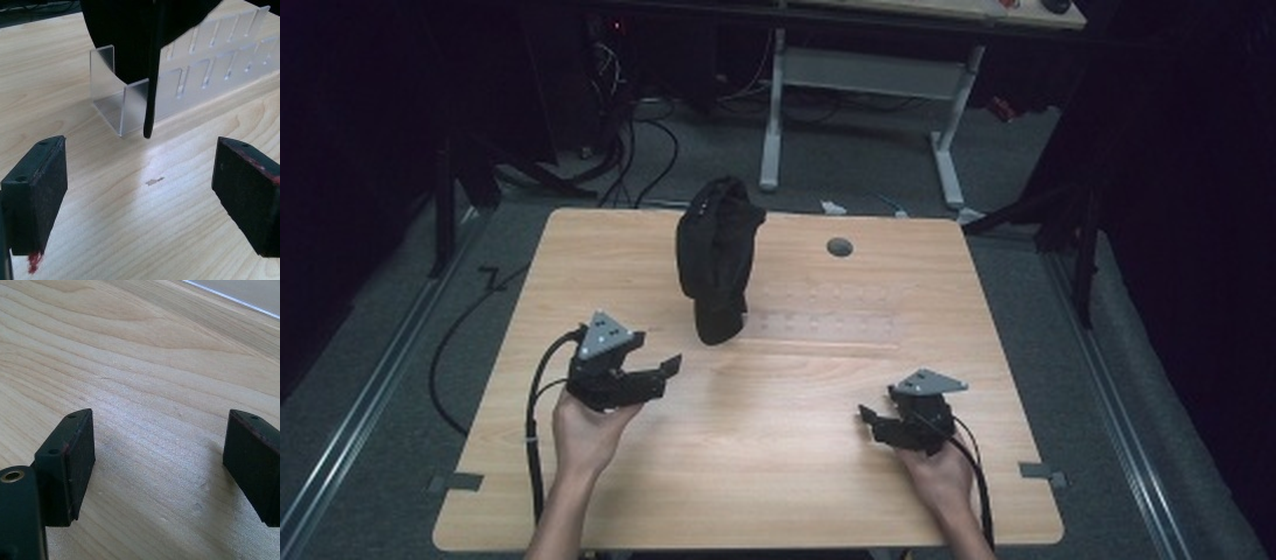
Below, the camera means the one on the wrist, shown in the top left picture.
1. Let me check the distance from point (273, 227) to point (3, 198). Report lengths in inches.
About 3.1 in apart.
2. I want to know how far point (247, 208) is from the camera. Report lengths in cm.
Its depth is about 8.8 cm.
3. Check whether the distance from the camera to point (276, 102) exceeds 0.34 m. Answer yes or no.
Yes.
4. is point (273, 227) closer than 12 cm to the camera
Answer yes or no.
Yes.
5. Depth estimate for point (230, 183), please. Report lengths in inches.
3.9 in from the camera.
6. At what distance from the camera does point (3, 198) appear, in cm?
It's 6.8 cm away.
